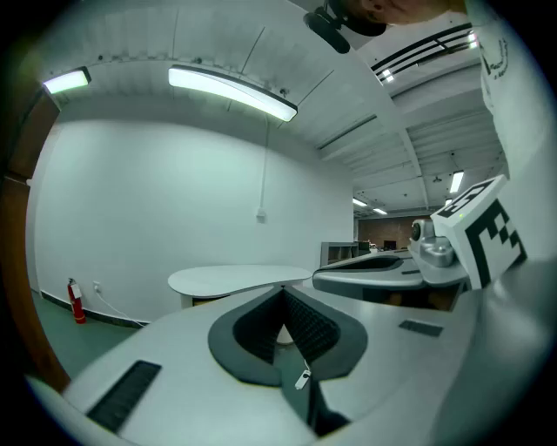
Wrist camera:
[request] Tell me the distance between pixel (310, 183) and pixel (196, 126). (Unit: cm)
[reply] ~161.8 cm
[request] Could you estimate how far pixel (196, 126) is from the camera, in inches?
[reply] ~44.0 in
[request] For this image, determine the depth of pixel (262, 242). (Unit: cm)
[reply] ~144.3 cm
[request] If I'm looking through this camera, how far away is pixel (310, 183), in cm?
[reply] ~183.7 cm
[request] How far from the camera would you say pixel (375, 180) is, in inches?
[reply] ~105.1 in
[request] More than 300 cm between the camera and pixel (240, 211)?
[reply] no
